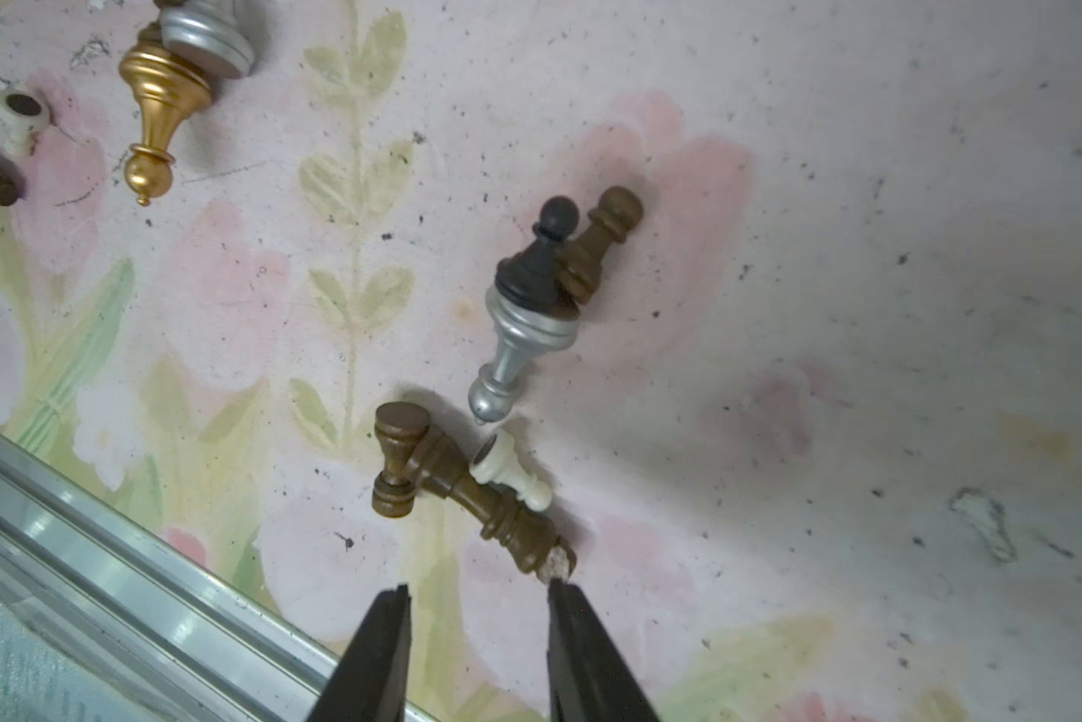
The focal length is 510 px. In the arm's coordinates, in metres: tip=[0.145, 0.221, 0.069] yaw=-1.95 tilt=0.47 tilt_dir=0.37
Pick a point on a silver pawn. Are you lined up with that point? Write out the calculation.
Silver pawn: at (201, 26)
Going straight down, the gripper lands at: (535, 493)
Gap right in the image ≈ -0.094 m
Gap up in the image ≈ 0.123 m
Image right, in the arm's axes = (cos(yaw), sin(yaw)) = (cos(-1.95), sin(-1.95)) = (-0.370, -0.929)
Image up, in the arm's axes = (-sin(yaw), cos(yaw)) = (0.929, -0.370)
Move = gap right × image right + gap up × image up = -0.094 × (-0.370, -0.929) + 0.123 × (0.929, -0.370) = (0.149, 0.042) m
Goal = tip + move = (0.145, 0.221) + (0.149, 0.042) = (0.294, 0.263) m
Length of the move = √(0.149² + 0.042²) = 0.155 m
Lined up (within 0.02 m)? 0.155 ≥ 0.02, so no
